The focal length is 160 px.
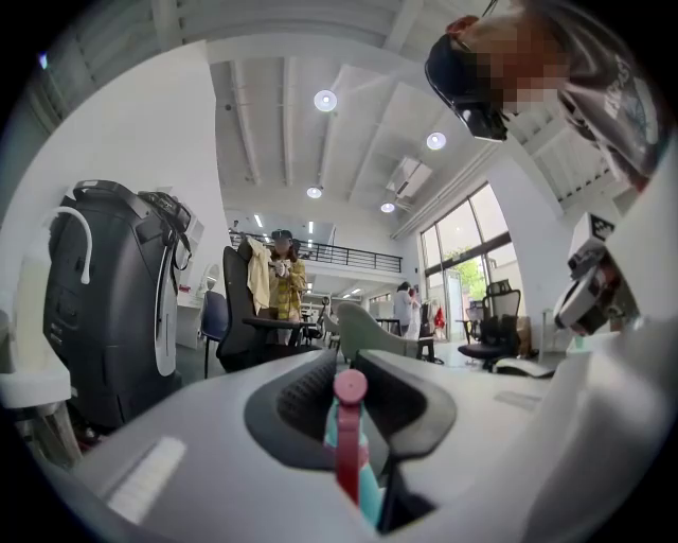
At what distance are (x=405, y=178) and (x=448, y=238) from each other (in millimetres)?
2465

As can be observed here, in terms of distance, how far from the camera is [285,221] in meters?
7.19

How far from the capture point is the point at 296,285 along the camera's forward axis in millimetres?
1350

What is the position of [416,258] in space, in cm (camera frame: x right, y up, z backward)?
(296.1, 45.3, -582.8)

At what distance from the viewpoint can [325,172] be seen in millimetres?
5435

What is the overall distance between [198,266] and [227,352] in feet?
8.01

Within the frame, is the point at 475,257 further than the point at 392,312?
Yes

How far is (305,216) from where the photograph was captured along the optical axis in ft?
21.12

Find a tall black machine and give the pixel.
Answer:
(107,309)

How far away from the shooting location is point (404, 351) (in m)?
0.57

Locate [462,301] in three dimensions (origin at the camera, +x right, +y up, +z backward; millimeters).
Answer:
(3715, -977, -4115)

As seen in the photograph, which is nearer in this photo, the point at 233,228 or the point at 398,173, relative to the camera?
the point at 398,173

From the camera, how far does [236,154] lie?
14.398 ft

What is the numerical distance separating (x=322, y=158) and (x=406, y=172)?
2.86m

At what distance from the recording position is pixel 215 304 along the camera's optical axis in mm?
1273

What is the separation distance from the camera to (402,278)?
6.35 meters

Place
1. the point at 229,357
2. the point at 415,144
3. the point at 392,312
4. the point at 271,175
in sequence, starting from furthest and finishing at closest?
the point at 271,175 → the point at 415,144 → the point at 392,312 → the point at 229,357

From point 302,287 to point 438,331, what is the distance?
4579 millimetres

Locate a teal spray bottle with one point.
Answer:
(362,480)
